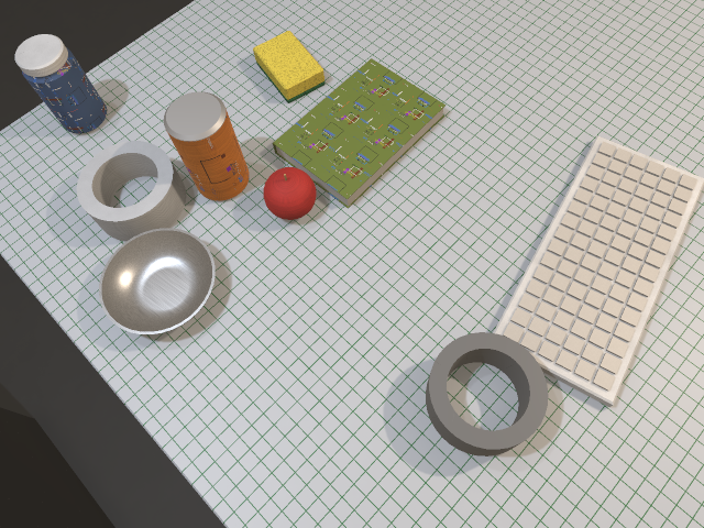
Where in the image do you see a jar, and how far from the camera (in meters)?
(61,83), 0.649 meters

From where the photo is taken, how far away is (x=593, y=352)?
551 millimetres

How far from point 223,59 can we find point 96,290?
1.203 ft

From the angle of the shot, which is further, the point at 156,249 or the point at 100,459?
the point at 100,459

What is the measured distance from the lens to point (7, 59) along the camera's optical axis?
1.722 m

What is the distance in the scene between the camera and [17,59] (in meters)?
0.631

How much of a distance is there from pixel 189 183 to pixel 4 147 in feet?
0.860

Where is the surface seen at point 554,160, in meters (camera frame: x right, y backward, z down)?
(0.248, -0.674, -0.127)

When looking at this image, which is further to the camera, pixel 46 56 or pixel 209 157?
pixel 46 56

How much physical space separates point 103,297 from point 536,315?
457 millimetres

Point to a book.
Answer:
(359, 131)

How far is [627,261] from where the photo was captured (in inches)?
23.34

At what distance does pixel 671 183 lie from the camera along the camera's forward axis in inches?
24.90

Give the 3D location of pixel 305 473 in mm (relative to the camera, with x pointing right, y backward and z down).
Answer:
(-45, -531, 201)

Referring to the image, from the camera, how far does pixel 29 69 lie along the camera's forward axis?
2.054 feet

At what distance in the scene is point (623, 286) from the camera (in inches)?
22.97

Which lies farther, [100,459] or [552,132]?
[100,459]

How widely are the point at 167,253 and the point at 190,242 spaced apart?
1.34 inches

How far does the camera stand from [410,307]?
60.0 cm
